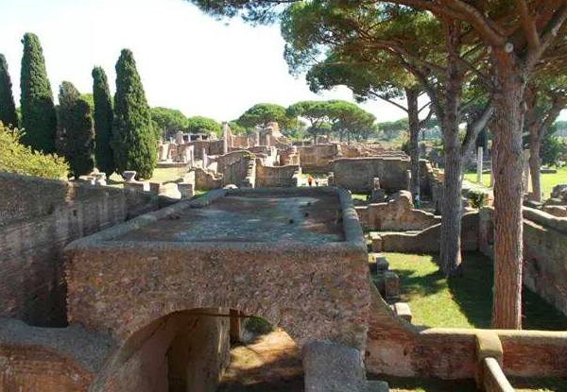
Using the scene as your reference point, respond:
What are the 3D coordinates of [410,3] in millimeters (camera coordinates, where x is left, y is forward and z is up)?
(-2276, 8689, 3450)

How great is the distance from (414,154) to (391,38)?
31.3 ft

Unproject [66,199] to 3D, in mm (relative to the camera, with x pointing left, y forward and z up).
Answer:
(2879, 6571, -50)

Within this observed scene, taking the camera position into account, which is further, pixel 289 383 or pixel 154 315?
pixel 289 383

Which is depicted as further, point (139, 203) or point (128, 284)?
point (139, 203)

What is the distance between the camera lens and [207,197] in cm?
966

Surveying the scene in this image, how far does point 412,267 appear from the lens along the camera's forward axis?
1416 cm

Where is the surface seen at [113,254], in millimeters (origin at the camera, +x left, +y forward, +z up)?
(1695, 4936, -586)

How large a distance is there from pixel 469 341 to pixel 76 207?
6.19 m

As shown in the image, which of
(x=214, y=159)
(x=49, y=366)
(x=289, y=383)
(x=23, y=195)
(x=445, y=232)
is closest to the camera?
(x=49, y=366)

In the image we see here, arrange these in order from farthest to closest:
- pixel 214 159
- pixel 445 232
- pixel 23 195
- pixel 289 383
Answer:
1. pixel 214 159
2. pixel 445 232
3. pixel 289 383
4. pixel 23 195

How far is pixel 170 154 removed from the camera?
42.7 metres

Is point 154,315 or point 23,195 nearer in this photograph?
point 154,315

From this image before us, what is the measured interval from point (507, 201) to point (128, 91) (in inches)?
798

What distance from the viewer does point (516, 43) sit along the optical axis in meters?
8.57

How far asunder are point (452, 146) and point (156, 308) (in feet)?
33.3

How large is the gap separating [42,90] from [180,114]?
158 ft

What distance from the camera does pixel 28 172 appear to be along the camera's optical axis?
13.6 meters

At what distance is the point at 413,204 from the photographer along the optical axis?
21176 mm

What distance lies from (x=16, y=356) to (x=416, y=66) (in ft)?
43.1

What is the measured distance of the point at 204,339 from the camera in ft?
25.2

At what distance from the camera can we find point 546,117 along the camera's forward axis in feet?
65.5

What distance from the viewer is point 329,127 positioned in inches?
3125
